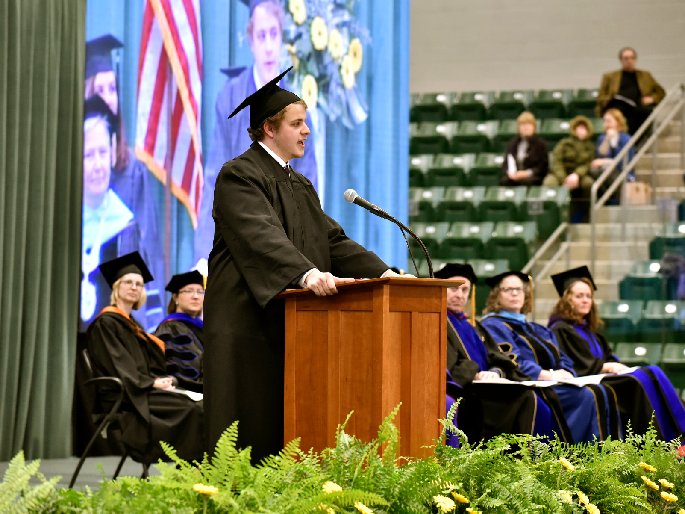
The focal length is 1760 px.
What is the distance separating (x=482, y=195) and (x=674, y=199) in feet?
18.2

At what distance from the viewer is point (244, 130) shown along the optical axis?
13.5 m

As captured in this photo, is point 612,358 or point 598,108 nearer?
point 612,358

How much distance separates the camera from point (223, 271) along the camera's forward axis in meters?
5.75

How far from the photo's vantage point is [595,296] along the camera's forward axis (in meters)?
17.2

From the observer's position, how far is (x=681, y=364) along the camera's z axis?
1522 cm

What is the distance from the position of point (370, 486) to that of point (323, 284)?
3.43 ft

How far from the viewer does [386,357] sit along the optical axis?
15.4ft

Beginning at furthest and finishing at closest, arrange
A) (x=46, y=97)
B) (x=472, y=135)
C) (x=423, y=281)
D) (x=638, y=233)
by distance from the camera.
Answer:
(x=472, y=135) → (x=638, y=233) → (x=46, y=97) → (x=423, y=281)

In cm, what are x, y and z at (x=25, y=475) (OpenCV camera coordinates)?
(-63, 44, 350)

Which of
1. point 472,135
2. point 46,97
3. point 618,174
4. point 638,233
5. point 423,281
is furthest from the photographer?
point 472,135

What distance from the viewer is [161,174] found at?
490 inches

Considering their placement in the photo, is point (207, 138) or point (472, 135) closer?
point (207, 138)

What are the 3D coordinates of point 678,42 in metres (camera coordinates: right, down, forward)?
(5.10, -3.26, 26.68)

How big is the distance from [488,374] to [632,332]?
5.63 metres

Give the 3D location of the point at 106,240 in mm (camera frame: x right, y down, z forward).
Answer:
(-1605, -112, 11932)

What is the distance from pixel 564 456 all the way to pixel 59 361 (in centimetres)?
725

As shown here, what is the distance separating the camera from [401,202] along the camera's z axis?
17037 millimetres

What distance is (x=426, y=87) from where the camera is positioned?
1138 inches

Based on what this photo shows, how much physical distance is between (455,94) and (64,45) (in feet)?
51.8

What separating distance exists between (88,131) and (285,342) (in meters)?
6.86

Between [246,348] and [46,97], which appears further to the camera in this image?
[46,97]

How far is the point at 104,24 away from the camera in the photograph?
12.1 meters
